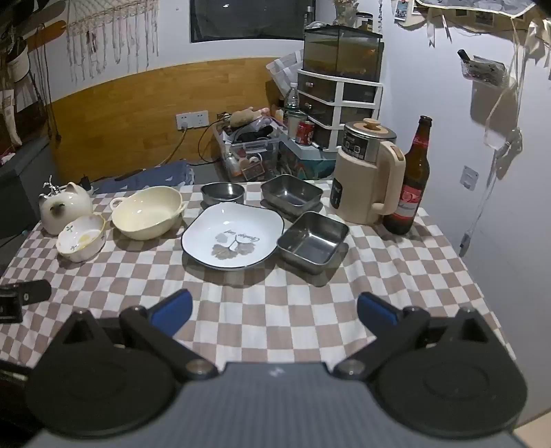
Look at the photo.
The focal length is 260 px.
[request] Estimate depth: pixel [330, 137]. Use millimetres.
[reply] 877 mm.
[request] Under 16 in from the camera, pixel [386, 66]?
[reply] No.
